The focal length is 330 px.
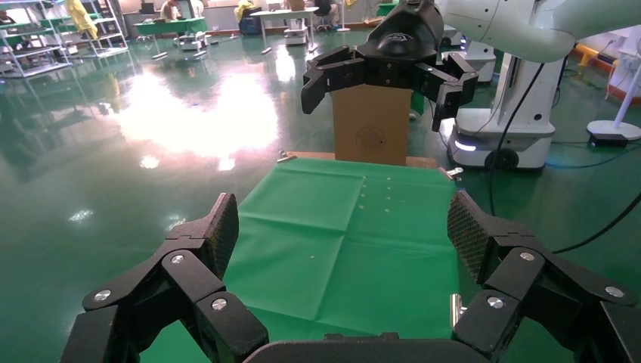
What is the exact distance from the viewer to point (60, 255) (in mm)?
2004

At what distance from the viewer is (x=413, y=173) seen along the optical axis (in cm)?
111.5

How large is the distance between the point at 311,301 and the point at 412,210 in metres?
0.42

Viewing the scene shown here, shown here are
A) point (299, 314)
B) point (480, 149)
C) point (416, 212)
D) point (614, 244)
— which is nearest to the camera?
point (299, 314)

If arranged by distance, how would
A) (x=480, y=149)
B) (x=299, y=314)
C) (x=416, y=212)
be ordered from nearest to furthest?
(x=299, y=314) → (x=416, y=212) → (x=480, y=149)

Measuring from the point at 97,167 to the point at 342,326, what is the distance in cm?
297.8

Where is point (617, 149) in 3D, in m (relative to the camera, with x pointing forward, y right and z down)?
(2.573, 2.342, -0.286)

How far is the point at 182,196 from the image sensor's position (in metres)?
2.48

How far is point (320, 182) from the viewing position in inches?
42.47

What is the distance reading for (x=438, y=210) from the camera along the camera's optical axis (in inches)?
37.05

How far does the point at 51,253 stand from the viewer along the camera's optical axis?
6.627 feet

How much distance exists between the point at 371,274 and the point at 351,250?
3.31 inches

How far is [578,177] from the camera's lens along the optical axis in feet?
7.42

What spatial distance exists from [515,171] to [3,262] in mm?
3377

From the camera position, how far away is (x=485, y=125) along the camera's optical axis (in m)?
2.37

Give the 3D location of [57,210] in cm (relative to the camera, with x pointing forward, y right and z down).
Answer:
(236.5, -191.3, 18.2)

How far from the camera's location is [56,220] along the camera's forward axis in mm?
2274

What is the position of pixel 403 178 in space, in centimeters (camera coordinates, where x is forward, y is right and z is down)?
(108.8, 27.1, -2.2)

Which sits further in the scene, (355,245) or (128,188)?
(128,188)

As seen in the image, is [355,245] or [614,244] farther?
[614,244]

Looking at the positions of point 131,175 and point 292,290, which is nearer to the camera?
point 292,290

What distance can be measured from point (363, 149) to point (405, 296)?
138.4cm

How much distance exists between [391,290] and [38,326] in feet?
6.12
